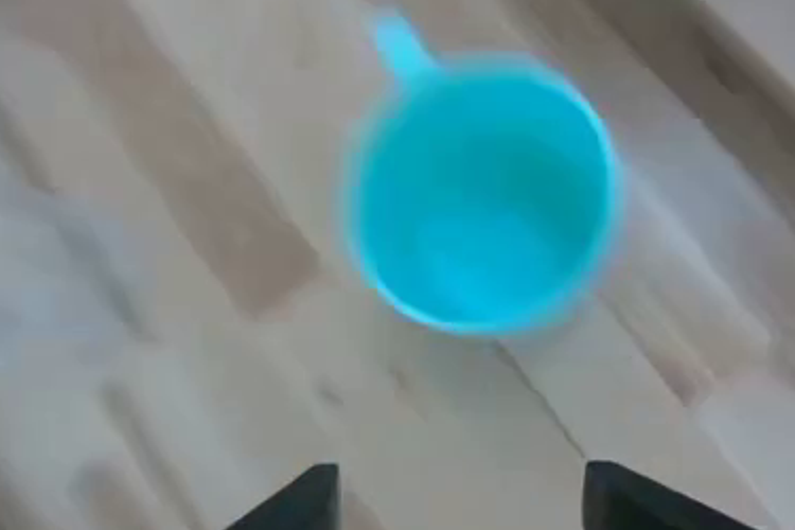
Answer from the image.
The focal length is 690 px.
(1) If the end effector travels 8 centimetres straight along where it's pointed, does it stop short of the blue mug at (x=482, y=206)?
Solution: Yes
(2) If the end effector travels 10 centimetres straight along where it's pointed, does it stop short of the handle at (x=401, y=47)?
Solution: Yes
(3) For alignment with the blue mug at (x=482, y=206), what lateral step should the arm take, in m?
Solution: Right 0.026 metres
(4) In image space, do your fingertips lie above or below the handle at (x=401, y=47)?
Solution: Below
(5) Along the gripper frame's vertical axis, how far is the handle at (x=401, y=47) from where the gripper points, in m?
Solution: Up 0.082 metres
